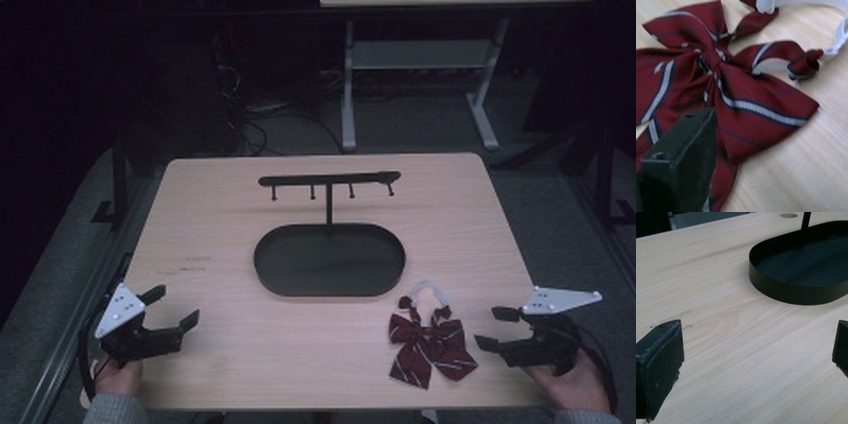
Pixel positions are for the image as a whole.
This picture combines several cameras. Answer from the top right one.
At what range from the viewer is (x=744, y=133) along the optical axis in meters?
0.154

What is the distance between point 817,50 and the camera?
16.0 centimetres

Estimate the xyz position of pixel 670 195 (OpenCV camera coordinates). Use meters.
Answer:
(-0.016, 0.021, 0.067)

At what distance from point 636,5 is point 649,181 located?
0.206 meters

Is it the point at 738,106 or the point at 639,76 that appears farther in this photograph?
the point at 639,76

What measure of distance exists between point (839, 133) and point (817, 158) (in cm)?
1.9

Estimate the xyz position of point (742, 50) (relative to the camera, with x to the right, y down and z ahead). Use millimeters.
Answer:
(1, -36, 183)

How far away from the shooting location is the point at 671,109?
17.5cm

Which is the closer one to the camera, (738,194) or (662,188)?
(662,188)

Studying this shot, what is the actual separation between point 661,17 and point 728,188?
12.8 centimetres

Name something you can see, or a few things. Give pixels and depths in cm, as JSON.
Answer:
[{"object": "white strap", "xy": [826, 2], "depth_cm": 19.9}]

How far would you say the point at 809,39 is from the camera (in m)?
0.185

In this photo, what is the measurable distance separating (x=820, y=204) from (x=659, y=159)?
0.092 metres

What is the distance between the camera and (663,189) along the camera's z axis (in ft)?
0.220

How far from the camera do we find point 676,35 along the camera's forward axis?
198 mm

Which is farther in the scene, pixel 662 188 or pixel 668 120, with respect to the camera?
pixel 668 120

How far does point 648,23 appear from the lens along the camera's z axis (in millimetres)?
204

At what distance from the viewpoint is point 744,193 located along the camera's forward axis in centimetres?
14.3
